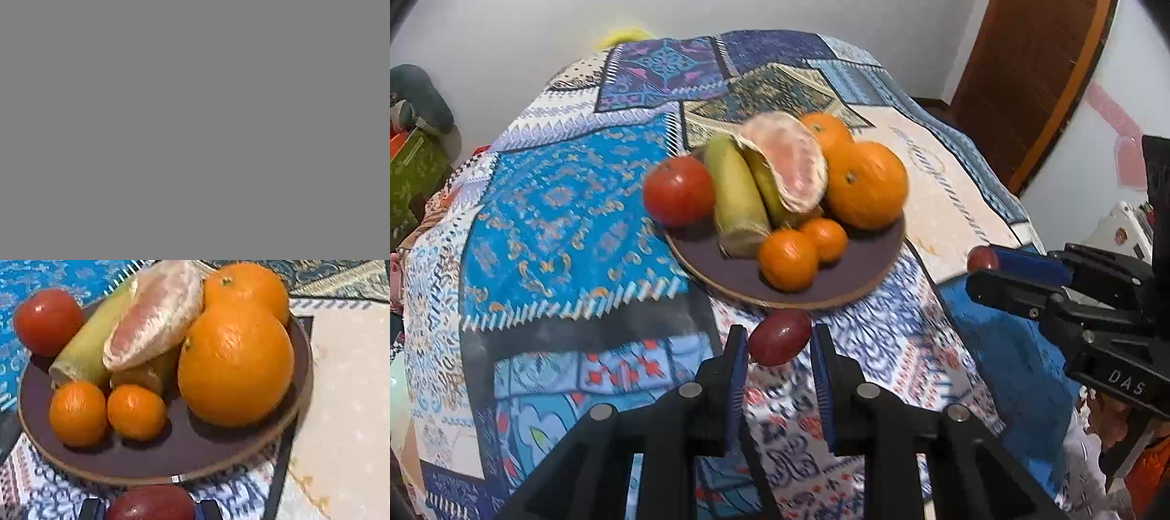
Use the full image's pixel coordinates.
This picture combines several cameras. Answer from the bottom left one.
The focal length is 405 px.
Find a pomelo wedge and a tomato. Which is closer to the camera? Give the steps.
Pomelo wedge: at (157, 323), depth ≈ 22.2 cm
Tomato: at (48, 321), depth ≈ 26.1 cm
Depths: 22.2 < 26.1
Answer: pomelo wedge
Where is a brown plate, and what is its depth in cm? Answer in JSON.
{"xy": [157, 459], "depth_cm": 22.0}
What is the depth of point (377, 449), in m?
0.201
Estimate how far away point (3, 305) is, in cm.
37.9
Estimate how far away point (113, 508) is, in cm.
11.4
